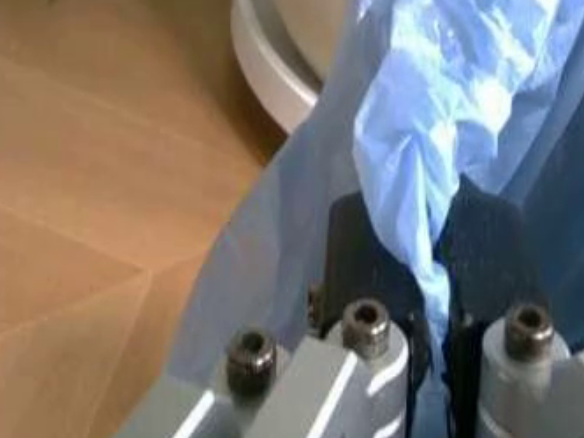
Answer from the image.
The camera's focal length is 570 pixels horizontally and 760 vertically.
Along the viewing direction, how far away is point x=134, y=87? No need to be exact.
~69 centimeters.
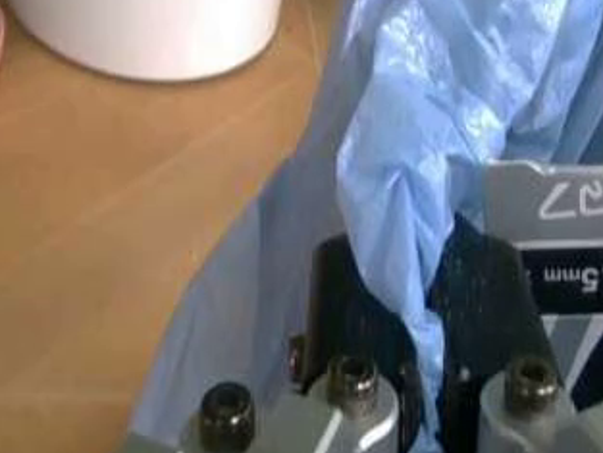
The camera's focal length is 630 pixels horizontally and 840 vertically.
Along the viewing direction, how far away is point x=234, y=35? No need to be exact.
~72 centimeters.
